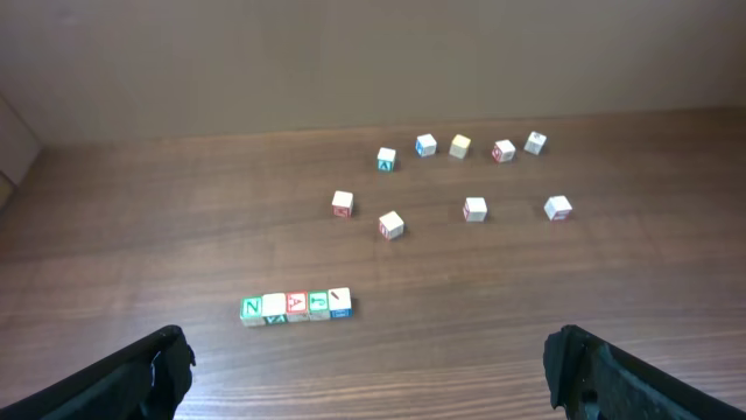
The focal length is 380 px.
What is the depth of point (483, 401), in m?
0.477
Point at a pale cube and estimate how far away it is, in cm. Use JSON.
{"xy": [557, 208], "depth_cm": 64.3}
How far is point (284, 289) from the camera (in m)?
0.564
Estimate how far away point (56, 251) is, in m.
0.597
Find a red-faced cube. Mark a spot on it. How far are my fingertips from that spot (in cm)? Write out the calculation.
Where the fingertips would meet: at (369, 345), depth ≈ 9.5 cm
Red-faced cube: at (296, 309), depth ≈ 51.6 cm
Ahead = object depth - fingertip depth = 51.6 - 9.5 = 42.1 cm
Right of the fingertips ≈ -10.4 cm
Down from the fingertips ≈ 10.0 cm
Total distance = sqrt(ahead^2 + right^2 + down^2) = sqrt(42.1^2 + (-10.4)^2 + 10.0^2) = 44.5 cm
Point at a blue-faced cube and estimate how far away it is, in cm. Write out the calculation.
Location: (340, 299)
Edge pixels: (338, 288), (341, 317)
Size in the image = sqrt((341 - 338)^2 + (317 - 288)^2) = 29 px
True size ≈ 4.0 cm
Depth = focal length * true size / size in the image = 380 * 4.0 / 29 = 52.4 cm
